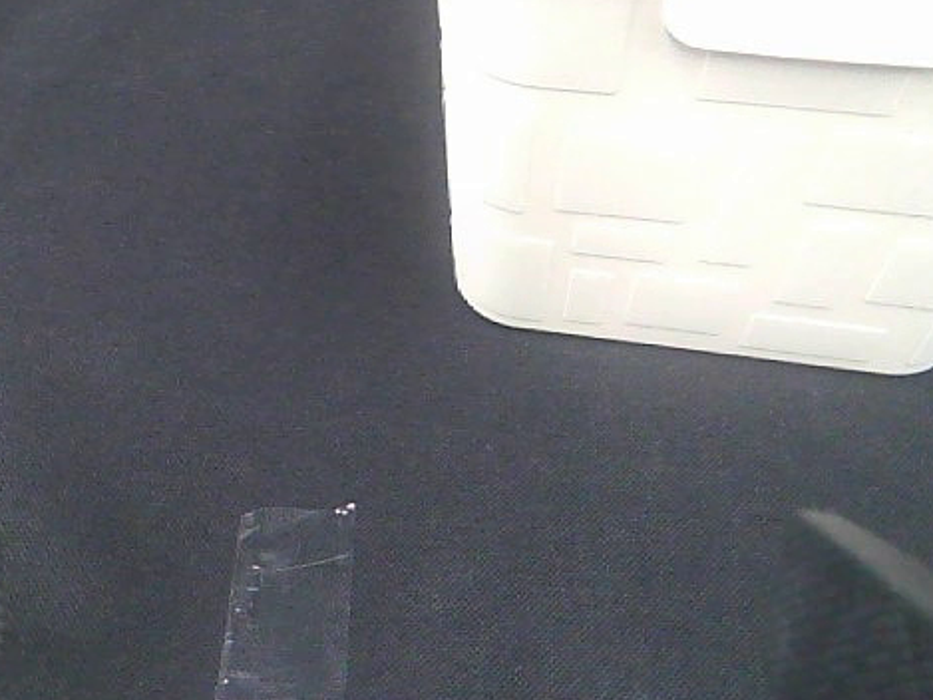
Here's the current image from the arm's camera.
In which lateral direction, left or right, does the white bin at (707,179) sit relative to the gripper? Reply in plain English.
Answer:
It's right for the white bin at (707,179).
What's the along-axis gap between the gripper tips and the white bin at (707,179)? Reply in plain English.
Answer:
Around 8.8 inches to go.
